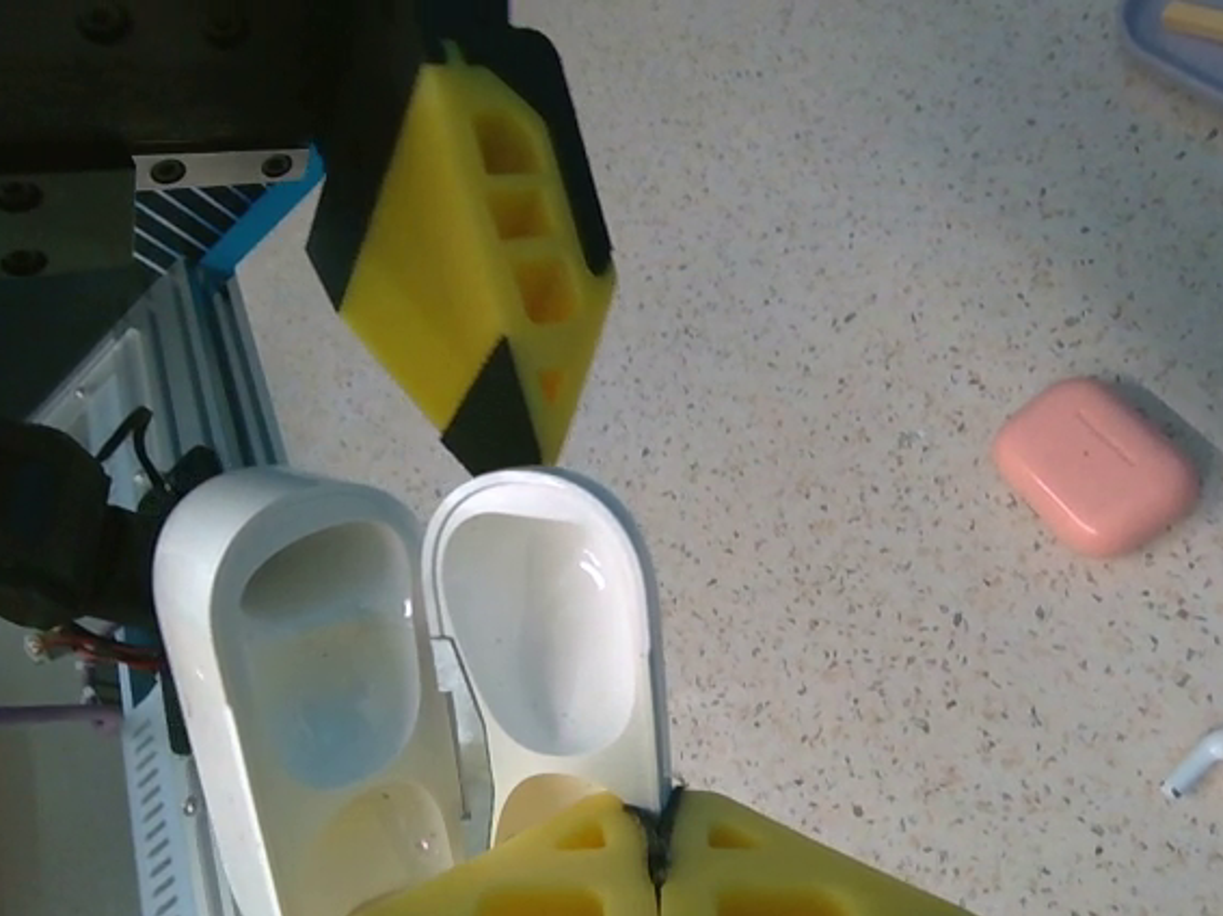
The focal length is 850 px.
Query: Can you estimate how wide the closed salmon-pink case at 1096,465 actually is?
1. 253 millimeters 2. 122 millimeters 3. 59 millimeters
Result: 3.
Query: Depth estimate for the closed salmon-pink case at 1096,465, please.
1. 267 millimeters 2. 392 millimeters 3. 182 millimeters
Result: 1.
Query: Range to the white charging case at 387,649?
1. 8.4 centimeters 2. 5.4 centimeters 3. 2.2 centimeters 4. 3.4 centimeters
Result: 1.
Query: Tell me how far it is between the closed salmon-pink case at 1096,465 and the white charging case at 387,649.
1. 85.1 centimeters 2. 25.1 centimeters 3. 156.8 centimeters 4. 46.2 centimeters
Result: 2.
